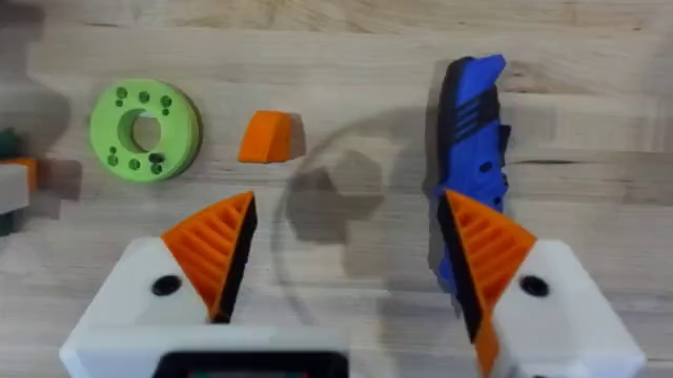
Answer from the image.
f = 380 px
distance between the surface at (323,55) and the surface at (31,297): 35.2 cm
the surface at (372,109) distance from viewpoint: 33.6 cm
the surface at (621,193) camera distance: 33.5 cm
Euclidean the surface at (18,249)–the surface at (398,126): 36.7 cm
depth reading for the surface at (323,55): 33.5 cm
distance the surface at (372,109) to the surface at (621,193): 22.9 cm
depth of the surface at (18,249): 35.6 cm
